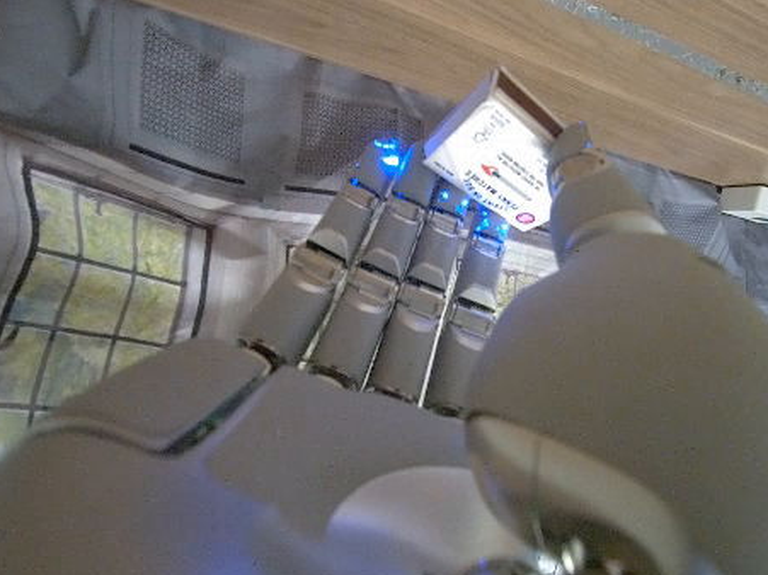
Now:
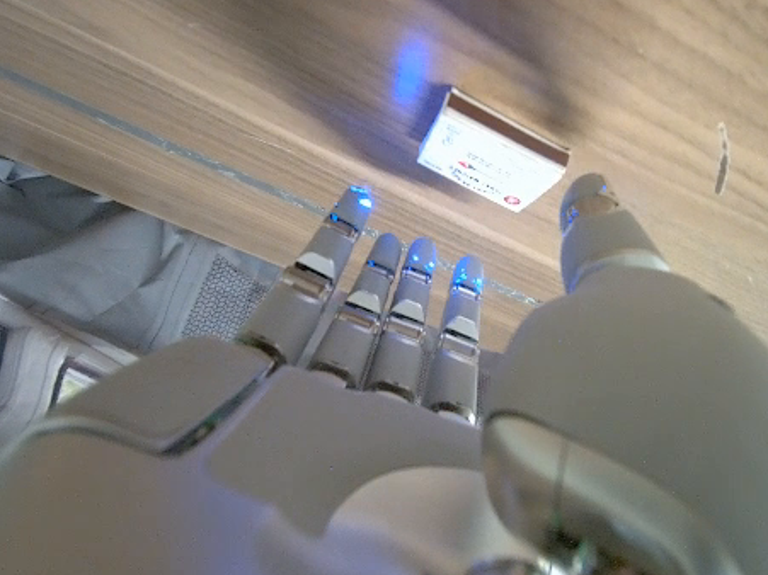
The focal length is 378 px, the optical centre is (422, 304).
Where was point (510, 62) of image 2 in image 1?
out of view
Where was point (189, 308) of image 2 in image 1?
[138, 94]
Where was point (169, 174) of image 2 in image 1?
out of view
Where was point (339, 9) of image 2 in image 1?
out of view
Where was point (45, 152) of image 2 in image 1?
out of view
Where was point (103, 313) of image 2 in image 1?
[41, 109]
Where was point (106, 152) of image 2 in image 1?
out of view
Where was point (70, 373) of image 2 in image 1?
[36, 175]
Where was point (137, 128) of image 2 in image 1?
out of view
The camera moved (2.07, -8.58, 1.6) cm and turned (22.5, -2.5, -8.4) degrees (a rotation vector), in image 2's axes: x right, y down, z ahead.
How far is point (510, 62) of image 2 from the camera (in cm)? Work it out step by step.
Same point in image 1: out of view, so can't triangulate
Depth by eye ≈ 12.7 cm
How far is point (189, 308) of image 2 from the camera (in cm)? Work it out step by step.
Same point in image 1: (138, 94)
Lens distortion: small, but non-square pixels can throw off triangulation
Depth by eye ≈ 49.8 cm
